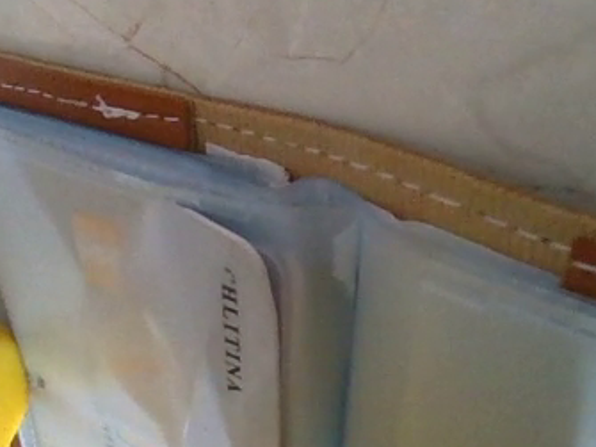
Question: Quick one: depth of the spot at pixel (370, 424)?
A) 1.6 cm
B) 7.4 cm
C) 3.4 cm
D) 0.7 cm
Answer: B

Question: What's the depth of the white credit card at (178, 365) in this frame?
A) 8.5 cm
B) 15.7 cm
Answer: A

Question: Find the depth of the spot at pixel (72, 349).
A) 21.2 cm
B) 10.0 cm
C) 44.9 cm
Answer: B

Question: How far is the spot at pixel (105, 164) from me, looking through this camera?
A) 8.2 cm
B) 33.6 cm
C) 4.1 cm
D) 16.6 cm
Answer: A

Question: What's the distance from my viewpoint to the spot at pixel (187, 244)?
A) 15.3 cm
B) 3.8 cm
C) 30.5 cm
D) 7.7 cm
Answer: D

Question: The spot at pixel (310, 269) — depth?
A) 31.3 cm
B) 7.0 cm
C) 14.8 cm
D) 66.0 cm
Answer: B

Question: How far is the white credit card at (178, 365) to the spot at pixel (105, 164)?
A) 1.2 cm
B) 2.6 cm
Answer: B

